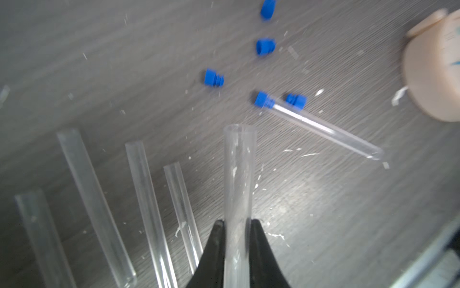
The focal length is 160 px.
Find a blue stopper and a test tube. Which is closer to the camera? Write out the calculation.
Blue stopper: at (266, 45), depth ≈ 18.7 cm
Test tube: at (69, 137), depth ≈ 16.1 cm
Depths: 16.1 < 18.7
Closer to the camera: test tube
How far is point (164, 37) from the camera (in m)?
0.185
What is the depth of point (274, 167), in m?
0.179
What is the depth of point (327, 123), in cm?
19.2
